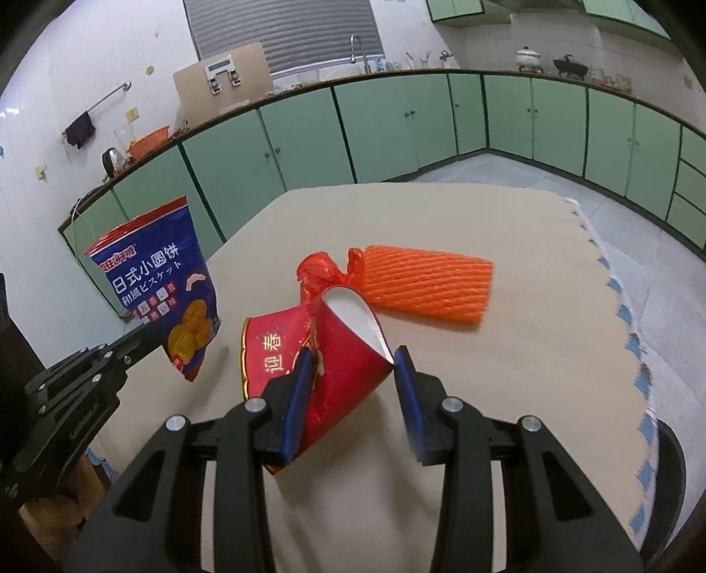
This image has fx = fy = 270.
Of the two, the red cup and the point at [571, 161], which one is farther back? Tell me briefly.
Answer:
The point at [571, 161], by depth.
